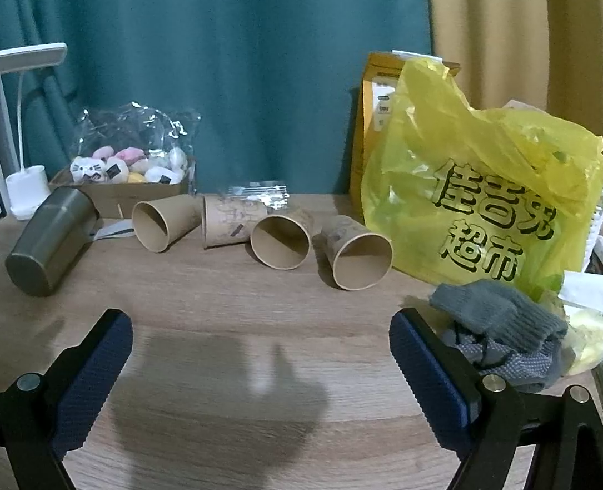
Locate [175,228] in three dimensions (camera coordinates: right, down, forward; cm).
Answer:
(-16.8, -2.1, 43.5)

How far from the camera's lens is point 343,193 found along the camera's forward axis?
0.63 meters

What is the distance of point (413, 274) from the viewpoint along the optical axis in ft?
1.35

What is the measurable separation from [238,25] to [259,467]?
0.59 m

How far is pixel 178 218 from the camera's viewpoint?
443 millimetres

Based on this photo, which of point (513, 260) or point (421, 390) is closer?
point (421, 390)

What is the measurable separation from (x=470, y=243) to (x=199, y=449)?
13.53 inches

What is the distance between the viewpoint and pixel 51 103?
1.530 feet

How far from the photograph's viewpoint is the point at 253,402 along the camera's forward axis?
0.26 metres

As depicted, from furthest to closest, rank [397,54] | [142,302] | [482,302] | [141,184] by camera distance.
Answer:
[141,184] > [397,54] > [142,302] > [482,302]

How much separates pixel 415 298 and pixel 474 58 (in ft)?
1.44

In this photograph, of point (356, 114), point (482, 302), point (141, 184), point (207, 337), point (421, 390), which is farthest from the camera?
point (356, 114)

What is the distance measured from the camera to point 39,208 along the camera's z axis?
0.36 m

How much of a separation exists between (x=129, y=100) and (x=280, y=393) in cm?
52.6

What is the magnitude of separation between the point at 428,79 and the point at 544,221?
204 millimetres

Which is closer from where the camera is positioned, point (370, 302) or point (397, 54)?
point (370, 302)

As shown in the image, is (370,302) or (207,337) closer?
(207,337)

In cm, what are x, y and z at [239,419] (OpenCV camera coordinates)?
(-4.5, 14.0, 24.5)

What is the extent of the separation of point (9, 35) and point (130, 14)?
0.25 m

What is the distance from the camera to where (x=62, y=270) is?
0.35 m

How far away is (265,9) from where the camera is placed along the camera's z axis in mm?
450

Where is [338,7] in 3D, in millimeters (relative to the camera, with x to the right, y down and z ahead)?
(68, -366, 440)

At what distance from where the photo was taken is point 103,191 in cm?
47.2
